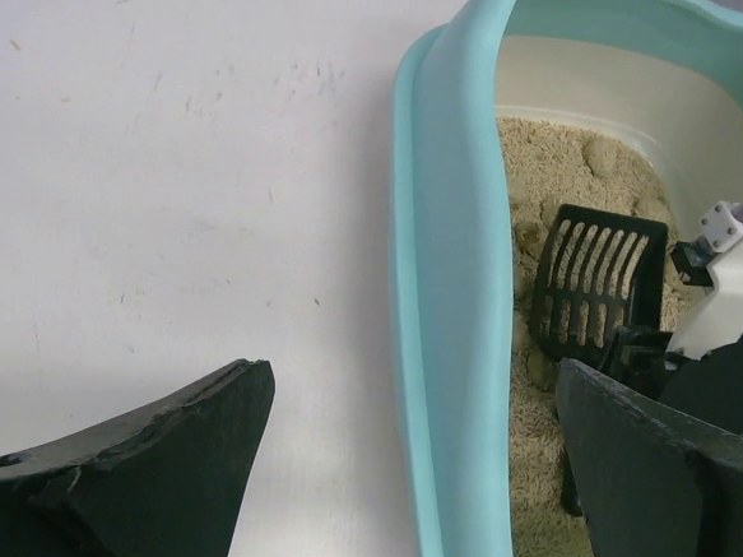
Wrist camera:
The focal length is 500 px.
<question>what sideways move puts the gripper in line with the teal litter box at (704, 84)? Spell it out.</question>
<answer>Nine inches to the right</answer>
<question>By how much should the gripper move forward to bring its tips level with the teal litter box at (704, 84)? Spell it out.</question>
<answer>Thirteen inches</answer>
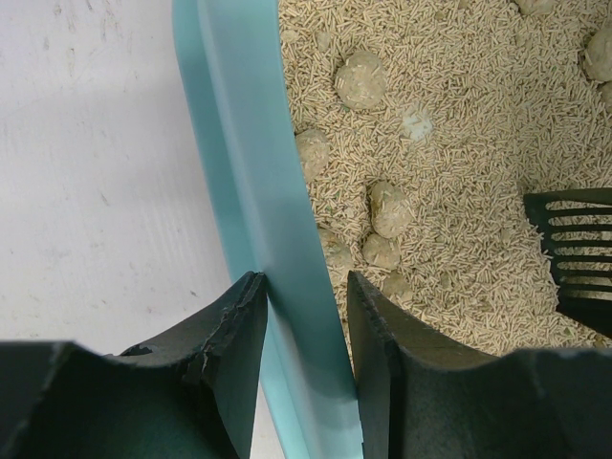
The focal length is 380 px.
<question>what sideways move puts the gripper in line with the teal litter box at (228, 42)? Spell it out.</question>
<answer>One inch to the left</answer>
